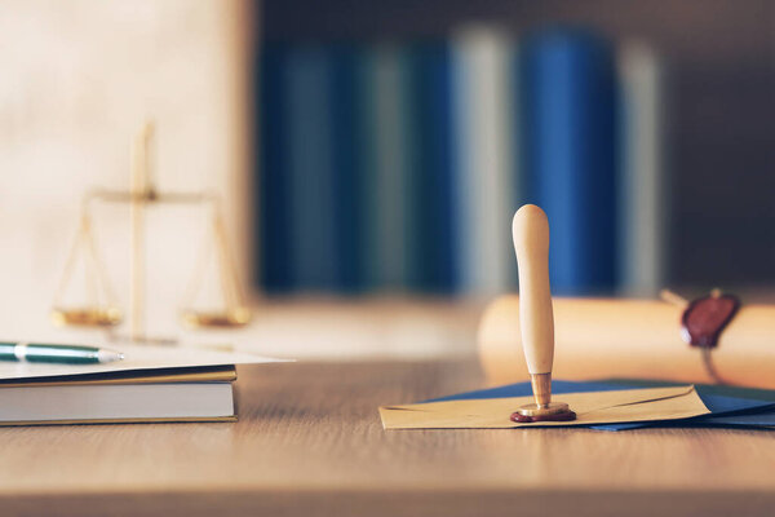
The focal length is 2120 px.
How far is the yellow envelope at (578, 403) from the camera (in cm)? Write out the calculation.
Edges: (381, 420), (703, 401)
Physical size ≈ 15.0 cm
Size in the image = √((703 - 381)² + (420 - 401)²) = 323 px
Distance from the camera = focal length × physical size / size in the image = 2120 × 15.0 / 323 = 98.5 cm
